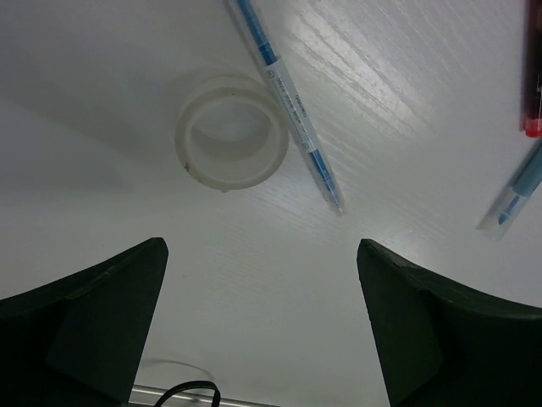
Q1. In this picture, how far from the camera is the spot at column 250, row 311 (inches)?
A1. Around 9.9 inches

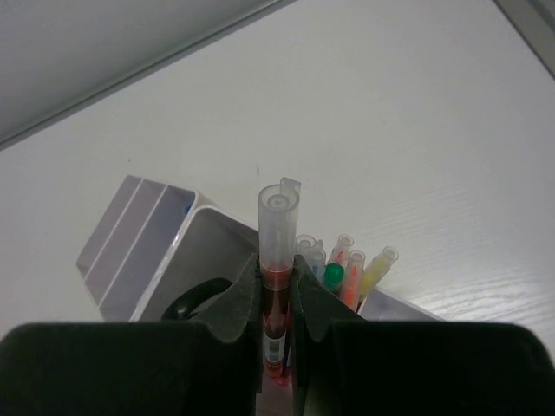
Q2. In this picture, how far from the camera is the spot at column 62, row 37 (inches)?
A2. Around 18.7 inches

